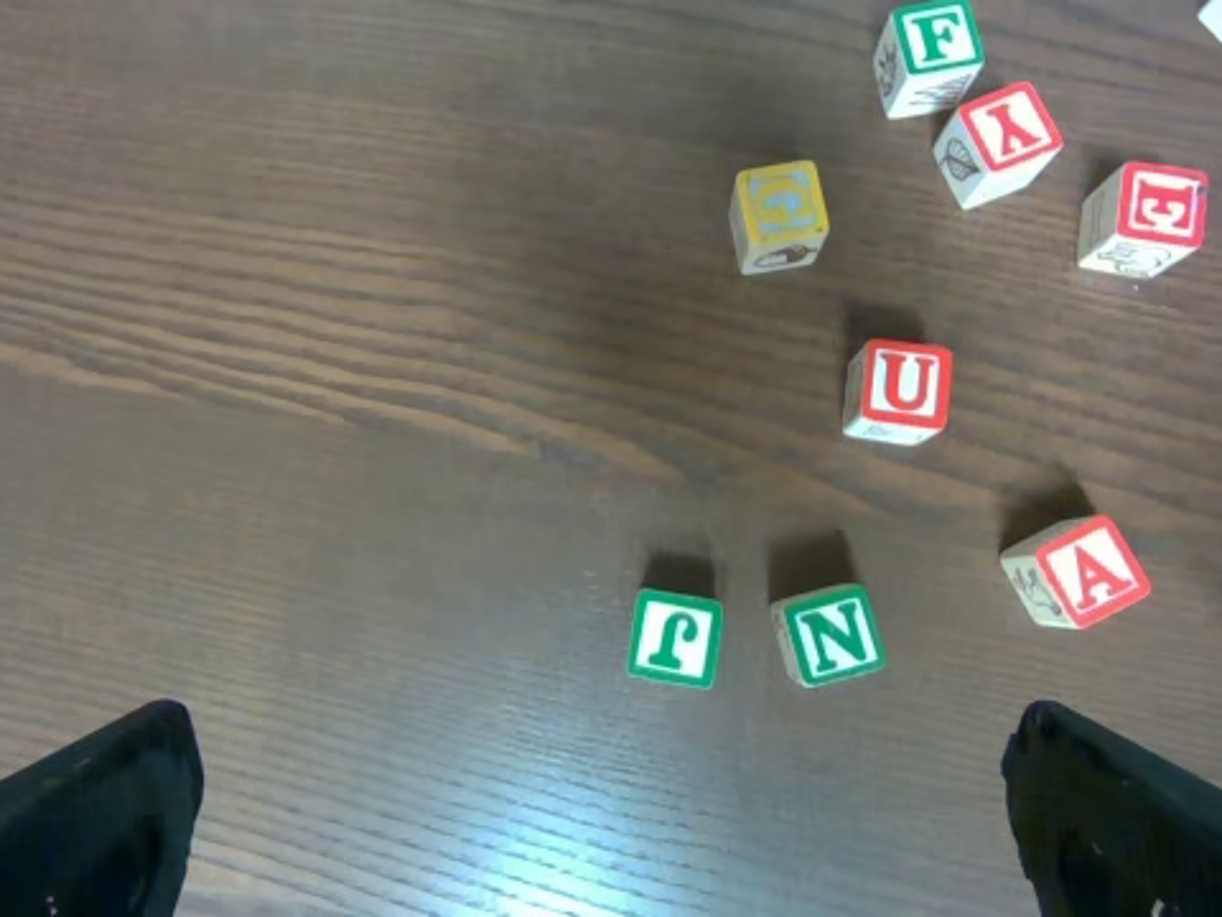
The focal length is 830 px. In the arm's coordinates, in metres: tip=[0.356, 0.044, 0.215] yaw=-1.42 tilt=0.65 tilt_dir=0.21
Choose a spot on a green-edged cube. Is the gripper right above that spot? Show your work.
Green-edged cube: pixel (675, 620)
Where the gripper would land: (619, 661)
Gap right in the image ≈ 0.020 m
Gap up in the image ≈ 0.015 m
Image right, in the arm's axes = (cos(yaw), sin(yaw)) = (cos(-1.42), sin(-1.42)) = (0.150, -0.989)
Image up, in the arm's axes = (-sin(yaw), cos(yaw)) = (0.989, 0.150)
Move = gap right · image right + gap up · image up = 0.020 · (0.150, -0.989) + 0.015 · (0.989, 0.150) = (0.018, -0.018) m
New position = tip + move = (0.356, 0.044) + (0.018, -0.018) = (0.374, 0.026) m
Length of the move = √(0.018² + (-0.018)²) = 0.025 m
Lined up (within 0.02 m)? 0.025 ≥ 0.02, so no
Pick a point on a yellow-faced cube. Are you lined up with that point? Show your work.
Yellow-faced cube: pixel (777, 205)
Where the gripper would land: (619, 661)
Gap right in the image ≈ 0.060 m
Gap up in the image ≈ 0.169 m
Image right, in the arm's axes = (cos(yaw), sin(yaw)) = (cos(-1.42), sin(-1.42)) = (0.150, -0.989)
Image up, in the arm's axes = (-sin(yaw), cos(yaw)) = (0.989, 0.150)
Move = gap right · image right + gap up · image up = 0.060 · (0.150, -0.989) + 0.169 · (0.989, 0.150) = (0.176, -0.034) m
New position = tip + move = (0.356, 0.044) + (0.176, -0.034) = (0.532, 0.010) m
Length of the move = √(0.176² + (-0.034)²) = 0.179 m
Lined up (within 0.02 m)? 0.179 ≥ 0.02, so no
